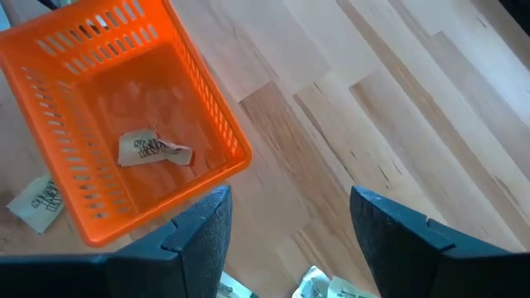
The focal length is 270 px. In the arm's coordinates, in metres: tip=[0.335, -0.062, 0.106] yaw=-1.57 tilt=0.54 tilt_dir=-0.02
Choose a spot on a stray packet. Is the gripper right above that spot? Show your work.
Stray packet: pixel (144, 149)
Going straight down, the gripper lands at: (280, 198)
Offset right in the picture: about -0.110 m
Offset up in the picture: about 0.039 m
Picture right, in the arm's axes = (cos(yaw), sin(yaw)) = (cos(-1.57), sin(-1.57)) = (0.001, -1.000)
Picture up, in the arm's axes = (-sin(yaw), cos(yaw)) = (1.000, 0.001)
Move = offset right * picture right + offset up * picture up = -0.110 * (0.001, -1.000) + 0.039 * (1.000, 0.001) = (0.039, 0.110) m
New position = tip + move = (0.335, -0.062) + (0.039, 0.110) = (0.374, 0.048) m
Distance to move = sqrt(0.039^2 + 0.110^2) = 0.117 m
Lined up (within 0.02 m)? 0.117 >= 0.02, so no
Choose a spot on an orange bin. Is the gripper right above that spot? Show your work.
Orange bin: pixel (109, 78)
Going straight down, the gripper lands at: (280, 198)
Offset right in the picture: about -0.146 m
Offset up in the picture: about 0.101 m
Picture right, in the arm's axes = (cos(yaw), sin(yaw)) = (cos(-1.57), sin(-1.57)) = (0.001, -1.000)
Picture up, in the arm's axes = (-sin(yaw), cos(yaw)) = (1.000, 0.001)
Move = offset right * picture right + offset up * picture up = -0.146 * (0.001, -1.000) + 0.101 * (1.000, 0.001) = (0.101, 0.146) m
New position = tip + move = (0.335, -0.062) + (0.101, 0.146) = (0.436, 0.084) m
Distance to move = sqrt(0.101^2 + 0.146^2) = 0.178 m
Lined up (within 0.02 m)? 0.178 >= 0.02, so no
